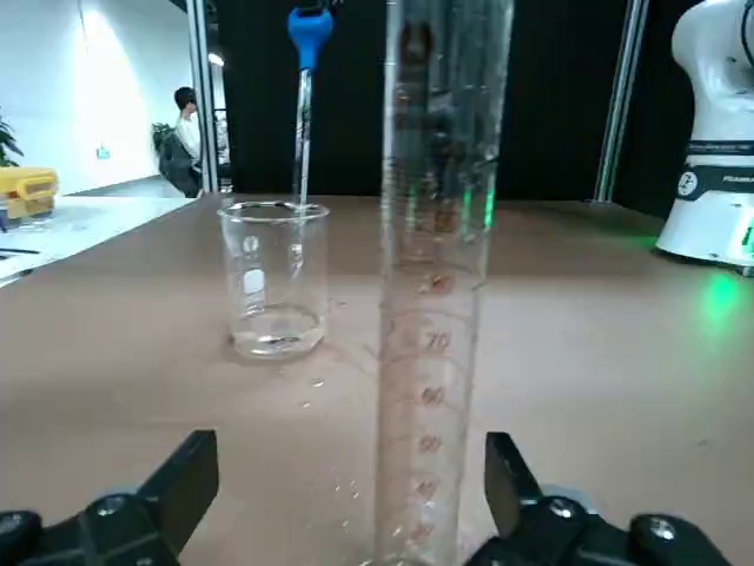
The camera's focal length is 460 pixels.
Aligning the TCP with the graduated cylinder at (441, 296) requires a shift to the right.
